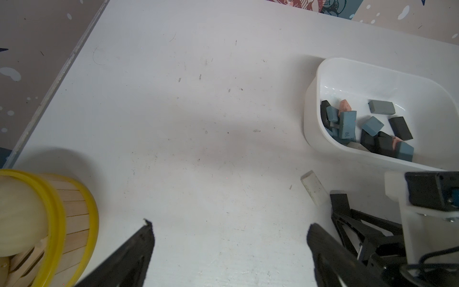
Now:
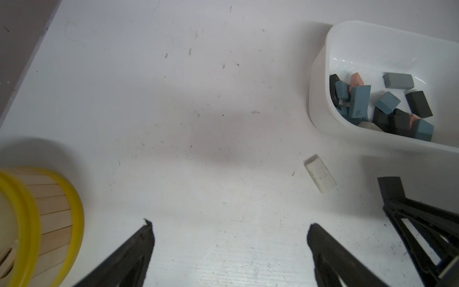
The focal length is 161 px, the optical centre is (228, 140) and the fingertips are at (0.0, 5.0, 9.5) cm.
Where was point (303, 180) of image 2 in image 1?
[299, 193]
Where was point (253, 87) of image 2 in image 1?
[254, 109]
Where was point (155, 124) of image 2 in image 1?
[167, 138]
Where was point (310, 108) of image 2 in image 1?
[305, 129]
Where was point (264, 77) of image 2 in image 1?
[264, 100]
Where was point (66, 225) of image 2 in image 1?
[84, 228]
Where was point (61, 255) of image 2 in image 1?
[78, 257]
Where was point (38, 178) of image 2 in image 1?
[63, 184]
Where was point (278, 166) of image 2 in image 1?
[277, 180]
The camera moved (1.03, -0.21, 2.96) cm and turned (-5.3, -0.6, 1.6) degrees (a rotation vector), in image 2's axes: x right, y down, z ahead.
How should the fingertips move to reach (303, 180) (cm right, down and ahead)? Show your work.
Same point in image 1: (299, 193)
Lens distortion: small
Without the rotation = (299, 193) rotated by (5.3, 0.6, -1.6) degrees = (300, 175)
Shift in y = 175 - 180 = -5 px, too small to triangulate
Depth by eye ≈ 24.3 cm
Right of the camera ≈ 11.3 cm
Down from the camera ≈ 5.6 cm
Offset = (right, down, depth) - fingertips = (11.3, 5.6, 24.3) - (0.0, 5.0, 9.5) = (11.3, 0.6, 14.8) cm
If I closed now, would that point be between the fingertips? no
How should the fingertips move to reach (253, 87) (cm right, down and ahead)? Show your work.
Same point in image 1: (254, 109)
Lens distortion: small
Without the rotation = (254, 109) rotated by (5.3, 0.6, -1.6) degrees = (255, 92)
Shift in y = 92 - 87 = 5 px, too small to triangulate
Depth by eye ≈ 27.1 cm
Right of the camera ≈ 4.1 cm
Down from the camera ≈ -8.2 cm
Offset = (right, down, depth) - fingertips = (4.1, -8.2, 27.1) - (0.0, 5.0, 9.5) = (4.1, -13.2, 17.6) cm
If I closed now, would that point be between the fingertips? no
